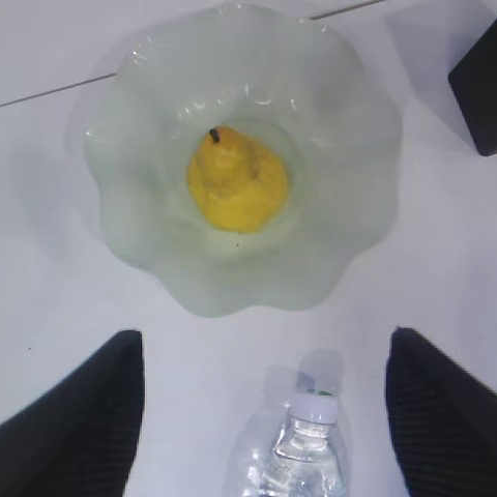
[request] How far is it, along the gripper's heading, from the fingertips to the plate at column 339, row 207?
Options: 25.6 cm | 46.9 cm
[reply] 25.6 cm
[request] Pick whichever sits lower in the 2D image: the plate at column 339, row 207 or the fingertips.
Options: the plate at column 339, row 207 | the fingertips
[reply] the fingertips
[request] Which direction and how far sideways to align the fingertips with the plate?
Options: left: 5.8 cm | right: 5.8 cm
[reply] right: 5.8 cm
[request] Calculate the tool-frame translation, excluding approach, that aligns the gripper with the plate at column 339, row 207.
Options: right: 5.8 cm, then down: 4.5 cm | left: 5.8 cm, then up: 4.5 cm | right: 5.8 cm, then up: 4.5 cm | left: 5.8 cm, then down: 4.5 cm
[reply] right: 5.8 cm, then down: 4.5 cm
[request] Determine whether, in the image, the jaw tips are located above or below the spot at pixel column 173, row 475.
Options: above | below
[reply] above
